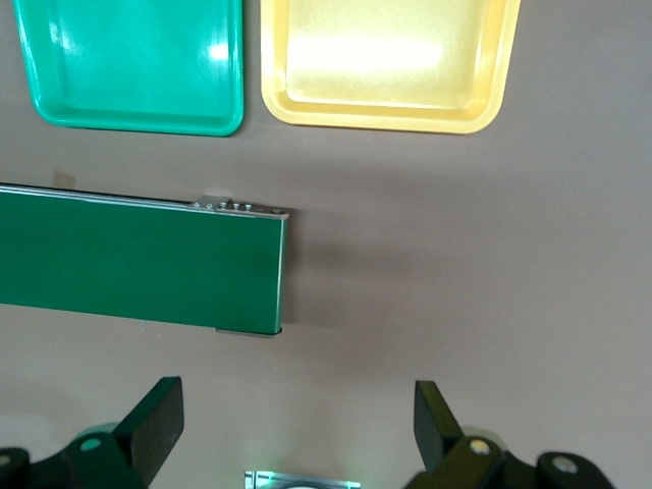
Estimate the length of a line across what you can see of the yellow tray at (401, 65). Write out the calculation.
Actual size ≈ 26.4 cm
Edge pixels: (262, 66), (507, 66)
Size in the image = 507 - 262 = 245 px
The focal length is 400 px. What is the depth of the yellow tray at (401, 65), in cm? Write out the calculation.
Distance = focal length · actual size / size in the image = 400 · 26.4 / 245 = 43.1 cm
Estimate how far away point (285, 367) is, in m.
0.588
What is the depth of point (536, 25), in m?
0.421
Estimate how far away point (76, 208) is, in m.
0.451
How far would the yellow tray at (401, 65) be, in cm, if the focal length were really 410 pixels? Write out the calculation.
Distance = focal length · actual size / size in the image = 410 · 26.4 / 245 = 44.2 cm
